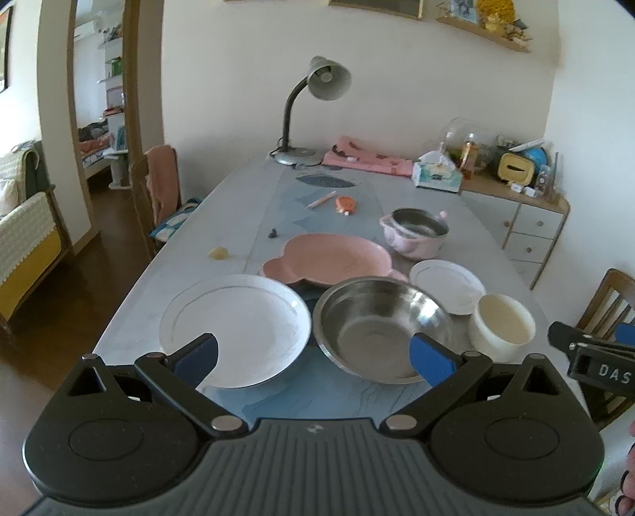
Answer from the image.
Does the point at (219,262) sit beyond the 16 in mark from the camera? True or false? True
Point to a desk lamp, then give the depth in inches. (287,118), 38.8 in
Find a pink pot. Give the pixel, then the depth in inches. (415,234), 20.8 in
Find a large white plate. Give the pixel, then the depth in inches. (234,324), 16.2 in
Locate a cream bowl and estimate the distance from the camera (inches). (502,324), 16.3 in
For this image, determine the depth of the point at (472,77). 38.2 in
